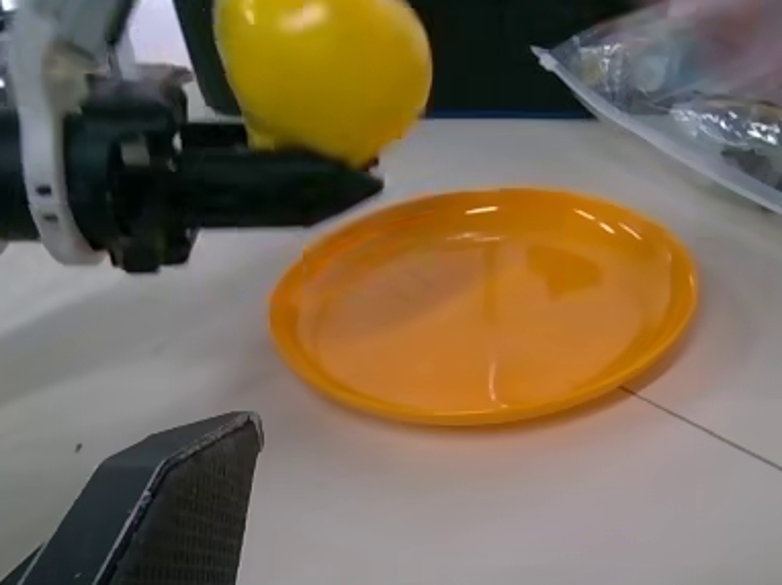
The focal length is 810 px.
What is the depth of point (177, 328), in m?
0.419
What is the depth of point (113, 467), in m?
0.078
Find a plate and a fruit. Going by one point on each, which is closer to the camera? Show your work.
Plate: pixel (488, 299), depth: about 39.2 cm
Fruit: pixel (324, 50), depth: about 27.6 cm
Depths: 27.6 < 39.2
Closer: fruit
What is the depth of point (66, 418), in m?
0.361
